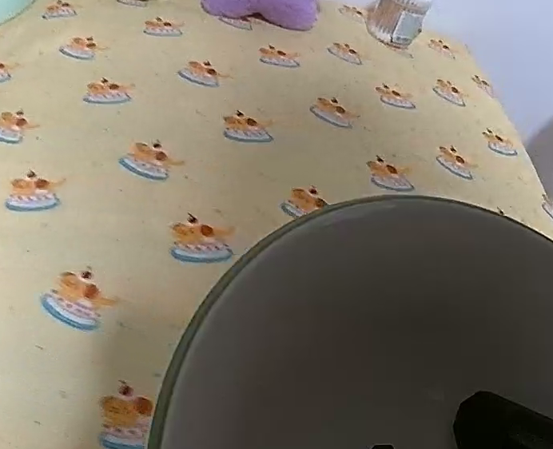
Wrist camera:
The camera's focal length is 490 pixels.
Which of the spot at <391, 387> and the spot at <535, 15> is at the greater distance from the camera?
=> the spot at <535, 15>
Can you tell how far the spot at <357, 275> is from the camera?
=> 99 millimetres
Checking: how far is the spot at <447, 345> from my camera right now?
=> 115 millimetres
how far away is the spot at <11, 288> from the camera in this shot
=> 248 millimetres
So which is further, the spot at <410, 242> or the spot at <477, 49>?
=> the spot at <477, 49>
Tell me the distance between the spot at <11, 288> and the spot at <357, 275>.
=> 225 millimetres
how far is the spot at <477, 49> from the spot at <447, 345> in real life
=> 643 millimetres
